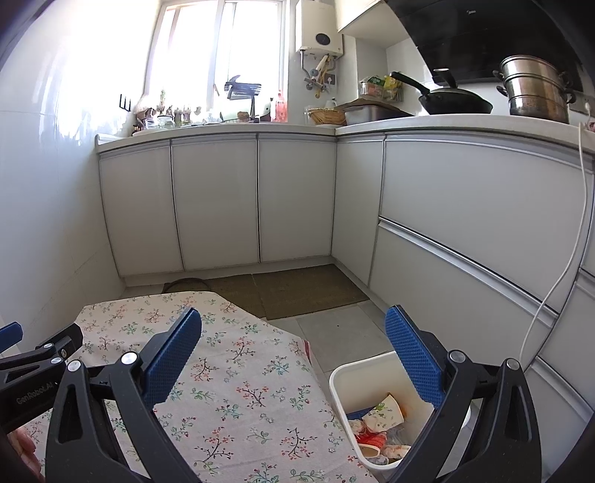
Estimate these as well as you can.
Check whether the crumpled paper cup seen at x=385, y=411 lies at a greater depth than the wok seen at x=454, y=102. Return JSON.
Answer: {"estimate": false}
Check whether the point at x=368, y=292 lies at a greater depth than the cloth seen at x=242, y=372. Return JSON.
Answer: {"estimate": true}
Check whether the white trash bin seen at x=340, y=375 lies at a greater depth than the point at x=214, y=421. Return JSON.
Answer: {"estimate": true}
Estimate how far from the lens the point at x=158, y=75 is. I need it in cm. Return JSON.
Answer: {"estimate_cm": 113.3}
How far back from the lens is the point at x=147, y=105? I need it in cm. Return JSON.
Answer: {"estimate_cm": 114.2}
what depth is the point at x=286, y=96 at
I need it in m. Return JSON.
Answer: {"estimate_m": 1.402}
